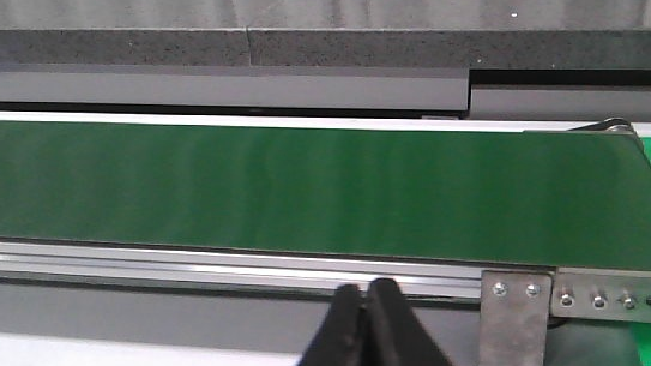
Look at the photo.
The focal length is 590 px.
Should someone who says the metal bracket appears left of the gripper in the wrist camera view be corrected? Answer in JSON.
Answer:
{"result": "yes"}
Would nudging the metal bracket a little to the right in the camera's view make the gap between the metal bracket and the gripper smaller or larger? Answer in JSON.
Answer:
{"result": "larger"}
